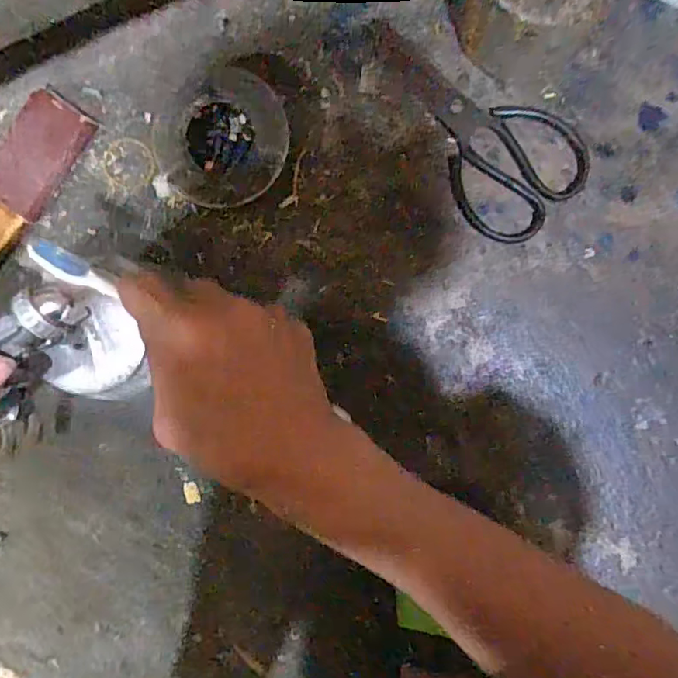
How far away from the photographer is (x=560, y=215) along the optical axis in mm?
448

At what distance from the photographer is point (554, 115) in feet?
1.45

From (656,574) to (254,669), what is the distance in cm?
35.4

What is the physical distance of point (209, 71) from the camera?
46.0cm

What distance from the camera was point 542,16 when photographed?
358mm

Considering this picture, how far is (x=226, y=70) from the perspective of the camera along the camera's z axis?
46.0cm

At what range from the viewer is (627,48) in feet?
1.44

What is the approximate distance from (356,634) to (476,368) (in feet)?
0.80

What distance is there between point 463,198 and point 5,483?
47.3 centimetres

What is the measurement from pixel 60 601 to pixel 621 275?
56.5cm

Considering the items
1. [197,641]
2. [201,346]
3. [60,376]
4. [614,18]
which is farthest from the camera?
[197,641]

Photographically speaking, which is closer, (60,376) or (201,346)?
(201,346)

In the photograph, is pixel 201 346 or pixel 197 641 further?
pixel 197 641

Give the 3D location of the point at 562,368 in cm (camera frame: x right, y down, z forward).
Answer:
(18.4, 2.4, 45.5)

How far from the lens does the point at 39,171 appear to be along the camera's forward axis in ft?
1.50

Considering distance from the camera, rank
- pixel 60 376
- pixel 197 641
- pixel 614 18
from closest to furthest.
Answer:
pixel 60 376 < pixel 614 18 < pixel 197 641

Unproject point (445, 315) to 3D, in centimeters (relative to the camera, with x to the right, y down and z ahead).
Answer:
(8.9, -2.0, 46.1)

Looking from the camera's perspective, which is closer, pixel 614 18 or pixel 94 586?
pixel 614 18

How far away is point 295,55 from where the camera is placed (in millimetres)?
459

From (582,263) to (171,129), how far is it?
1.140 feet

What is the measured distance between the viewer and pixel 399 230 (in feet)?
1.50

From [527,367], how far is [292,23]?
13.66 inches

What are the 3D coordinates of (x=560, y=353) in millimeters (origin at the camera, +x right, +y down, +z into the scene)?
(183, 12, 454)
